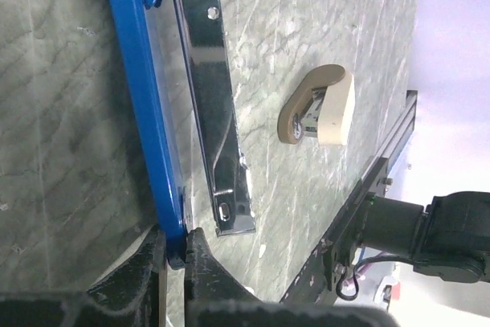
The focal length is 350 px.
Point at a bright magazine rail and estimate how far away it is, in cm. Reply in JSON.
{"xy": [216, 118], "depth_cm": 12.6}
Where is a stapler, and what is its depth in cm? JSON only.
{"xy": [150, 118], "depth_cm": 11.8}
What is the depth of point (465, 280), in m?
0.329
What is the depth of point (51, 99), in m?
0.113
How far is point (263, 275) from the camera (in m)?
0.263
